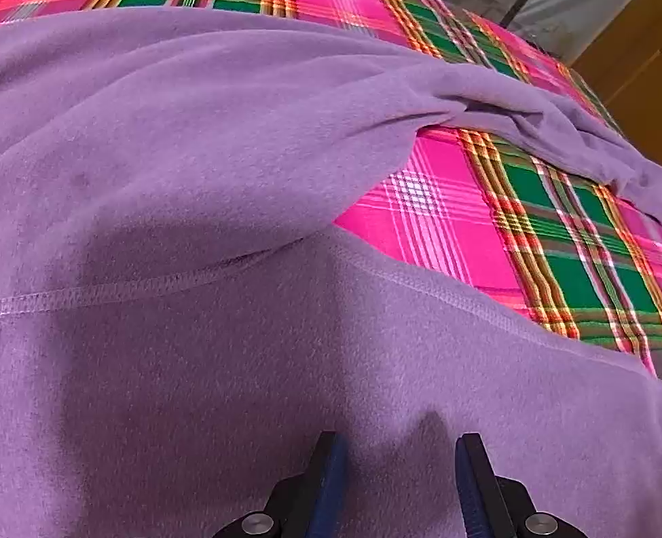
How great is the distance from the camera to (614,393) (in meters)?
0.167

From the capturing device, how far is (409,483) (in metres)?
0.117

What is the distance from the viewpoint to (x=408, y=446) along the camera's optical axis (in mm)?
124

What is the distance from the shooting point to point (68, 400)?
0.328 feet

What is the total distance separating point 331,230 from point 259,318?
48mm

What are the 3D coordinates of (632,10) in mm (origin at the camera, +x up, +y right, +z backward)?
(1166, 1146, -1162)

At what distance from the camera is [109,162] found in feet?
0.461

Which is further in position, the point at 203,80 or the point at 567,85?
the point at 567,85

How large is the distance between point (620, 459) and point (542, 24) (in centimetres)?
185.4

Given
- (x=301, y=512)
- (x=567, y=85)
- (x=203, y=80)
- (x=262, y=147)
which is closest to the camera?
(x=301, y=512)

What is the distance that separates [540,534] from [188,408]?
9.7 cm

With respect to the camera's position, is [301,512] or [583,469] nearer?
[301,512]

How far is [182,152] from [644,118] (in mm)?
1495

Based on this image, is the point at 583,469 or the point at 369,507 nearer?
the point at 369,507

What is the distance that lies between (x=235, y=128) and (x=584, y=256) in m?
0.218

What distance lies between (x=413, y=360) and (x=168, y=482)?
0.091 metres

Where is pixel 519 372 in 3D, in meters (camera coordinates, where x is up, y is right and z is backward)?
(-0.042, 0.077, -0.155)

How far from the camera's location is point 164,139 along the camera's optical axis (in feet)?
0.496

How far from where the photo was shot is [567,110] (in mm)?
307

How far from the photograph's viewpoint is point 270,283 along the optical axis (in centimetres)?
14.3

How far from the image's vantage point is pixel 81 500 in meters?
0.088

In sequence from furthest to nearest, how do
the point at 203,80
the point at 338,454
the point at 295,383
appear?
the point at 203,80, the point at 295,383, the point at 338,454

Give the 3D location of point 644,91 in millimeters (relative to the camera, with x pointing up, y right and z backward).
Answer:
(686, 1035, -1073)
